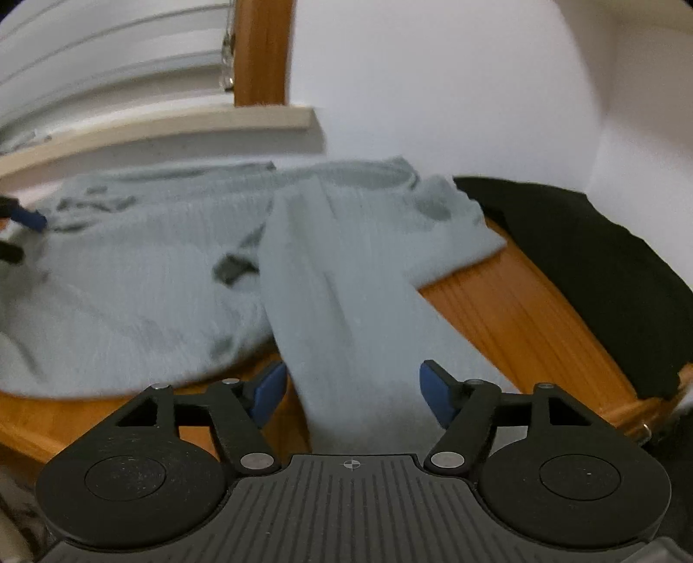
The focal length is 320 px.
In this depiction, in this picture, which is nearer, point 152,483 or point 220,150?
point 152,483

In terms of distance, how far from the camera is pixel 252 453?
61 millimetres

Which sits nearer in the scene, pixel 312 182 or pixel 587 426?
pixel 587 426

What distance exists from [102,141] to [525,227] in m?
0.59

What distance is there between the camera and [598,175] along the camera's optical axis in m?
0.49

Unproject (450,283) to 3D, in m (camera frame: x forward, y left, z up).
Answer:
(0.281, -0.091, 0.012)

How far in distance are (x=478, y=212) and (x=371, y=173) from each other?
140 mm

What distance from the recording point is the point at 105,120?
1.134 ft

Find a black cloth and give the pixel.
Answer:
[597, 269]

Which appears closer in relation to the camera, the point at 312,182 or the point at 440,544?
the point at 440,544

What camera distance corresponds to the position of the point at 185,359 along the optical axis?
18.2 centimetres

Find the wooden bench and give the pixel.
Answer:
(519, 312)

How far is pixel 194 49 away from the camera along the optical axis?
340mm

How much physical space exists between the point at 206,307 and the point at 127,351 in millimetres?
65

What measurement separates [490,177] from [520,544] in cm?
53.5

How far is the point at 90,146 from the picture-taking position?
1.060ft

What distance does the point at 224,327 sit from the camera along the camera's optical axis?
20.4cm

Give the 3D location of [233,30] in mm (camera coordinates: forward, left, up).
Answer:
(299, 149, 346)

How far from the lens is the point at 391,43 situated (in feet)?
1.09

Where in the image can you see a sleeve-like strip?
[346,303]
